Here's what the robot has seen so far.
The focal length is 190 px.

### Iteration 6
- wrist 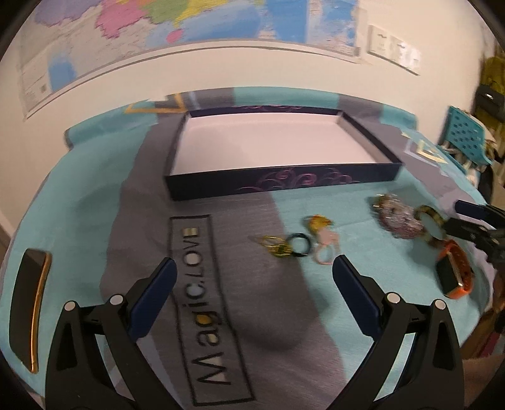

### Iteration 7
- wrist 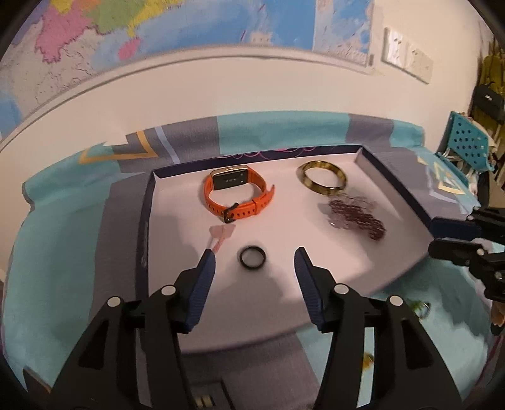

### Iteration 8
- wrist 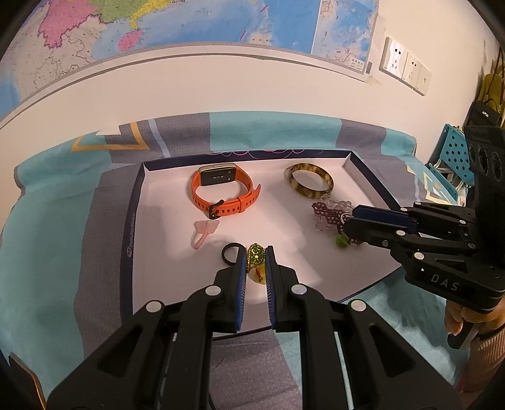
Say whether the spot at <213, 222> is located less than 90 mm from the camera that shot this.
Nope.

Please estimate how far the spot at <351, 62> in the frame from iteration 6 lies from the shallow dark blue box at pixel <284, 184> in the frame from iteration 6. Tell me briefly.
I get 420 mm.

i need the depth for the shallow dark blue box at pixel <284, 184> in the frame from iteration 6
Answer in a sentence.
The shallow dark blue box at pixel <284, 184> in the frame from iteration 6 sits about 197 mm away.

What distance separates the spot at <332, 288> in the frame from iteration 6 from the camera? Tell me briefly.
Depth: 129 mm.

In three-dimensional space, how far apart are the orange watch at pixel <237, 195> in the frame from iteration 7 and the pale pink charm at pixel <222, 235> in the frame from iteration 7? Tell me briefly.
roughly 55 mm

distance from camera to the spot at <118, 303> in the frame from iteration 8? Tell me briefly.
I'd say 114 mm.

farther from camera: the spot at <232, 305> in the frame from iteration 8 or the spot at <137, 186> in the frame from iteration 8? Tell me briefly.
That's the spot at <137, 186> in the frame from iteration 8.

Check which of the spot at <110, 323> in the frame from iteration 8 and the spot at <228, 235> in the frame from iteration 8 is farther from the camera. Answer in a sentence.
The spot at <228, 235> in the frame from iteration 8 is more distant.

